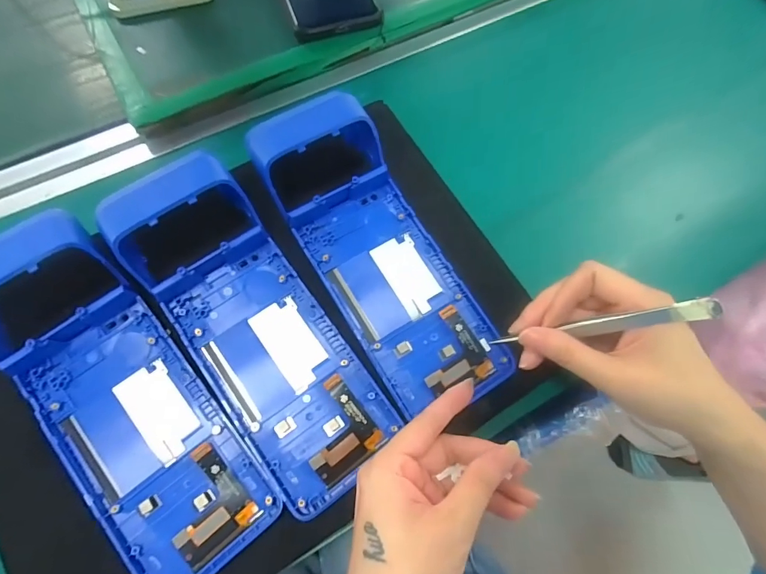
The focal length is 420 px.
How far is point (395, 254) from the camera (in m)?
0.245
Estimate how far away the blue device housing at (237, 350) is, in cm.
24.8
